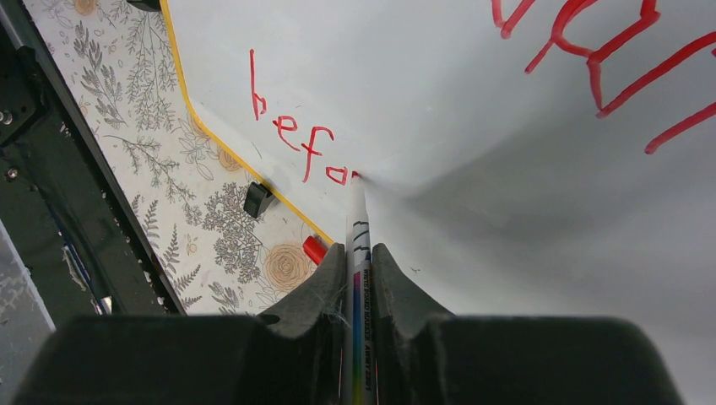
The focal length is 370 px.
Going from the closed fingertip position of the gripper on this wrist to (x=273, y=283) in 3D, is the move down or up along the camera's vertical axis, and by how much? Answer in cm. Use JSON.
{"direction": "down", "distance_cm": 4.6}

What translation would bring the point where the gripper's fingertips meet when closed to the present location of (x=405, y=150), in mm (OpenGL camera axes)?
(20, 43, -10)

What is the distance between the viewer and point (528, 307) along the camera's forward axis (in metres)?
0.171

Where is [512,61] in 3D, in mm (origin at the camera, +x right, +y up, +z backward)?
(44, 43, -106)

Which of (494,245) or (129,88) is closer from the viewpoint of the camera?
(494,245)

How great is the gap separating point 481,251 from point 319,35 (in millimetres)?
118

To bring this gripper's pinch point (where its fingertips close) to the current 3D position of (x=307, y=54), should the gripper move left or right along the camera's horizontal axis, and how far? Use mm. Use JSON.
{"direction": "left", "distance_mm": 23}

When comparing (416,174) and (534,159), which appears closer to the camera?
(534,159)

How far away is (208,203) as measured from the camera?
1.036 ft

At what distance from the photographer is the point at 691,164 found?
94 millimetres

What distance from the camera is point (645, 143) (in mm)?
97

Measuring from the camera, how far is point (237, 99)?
225 mm

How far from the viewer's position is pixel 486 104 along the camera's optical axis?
120mm

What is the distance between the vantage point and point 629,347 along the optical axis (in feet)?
0.102

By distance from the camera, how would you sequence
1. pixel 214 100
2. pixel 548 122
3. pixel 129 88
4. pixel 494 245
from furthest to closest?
1. pixel 129 88
2. pixel 214 100
3. pixel 494 245
4. pixel 548 122

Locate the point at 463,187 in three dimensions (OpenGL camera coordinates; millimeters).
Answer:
(42, 8, -151)

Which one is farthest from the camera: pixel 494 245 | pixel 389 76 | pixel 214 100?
pixel 214 100

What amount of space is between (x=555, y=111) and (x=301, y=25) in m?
0.107

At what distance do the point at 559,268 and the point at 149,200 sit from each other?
331mm

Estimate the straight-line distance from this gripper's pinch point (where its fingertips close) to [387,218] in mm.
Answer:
54

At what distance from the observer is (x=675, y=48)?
0.269 feet

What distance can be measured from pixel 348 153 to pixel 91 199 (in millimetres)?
296

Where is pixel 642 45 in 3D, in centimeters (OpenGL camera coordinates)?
(6.6, 3.8, -8.5)

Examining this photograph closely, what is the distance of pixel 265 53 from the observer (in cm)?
18.0

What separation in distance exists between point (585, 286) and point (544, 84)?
0.083m

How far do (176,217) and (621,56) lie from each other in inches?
13.03

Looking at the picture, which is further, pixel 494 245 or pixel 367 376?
pixel 494 245
